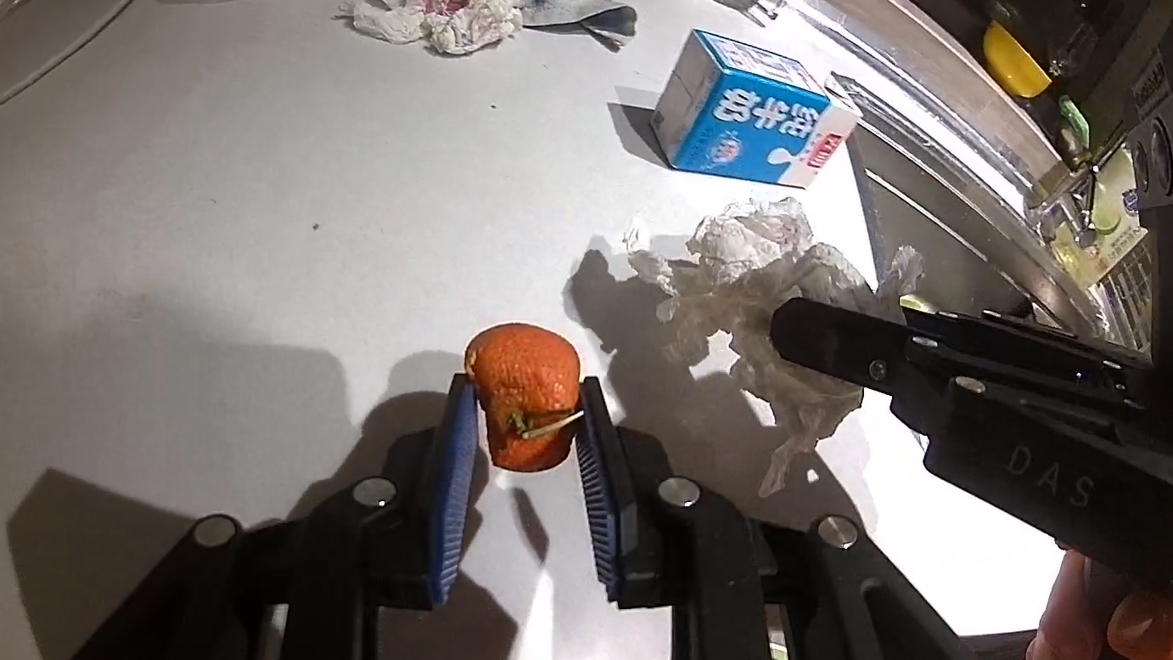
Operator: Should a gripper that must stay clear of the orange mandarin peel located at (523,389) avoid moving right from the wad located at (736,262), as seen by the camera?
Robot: No
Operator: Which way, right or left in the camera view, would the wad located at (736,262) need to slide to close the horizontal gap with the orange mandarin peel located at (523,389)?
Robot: Left
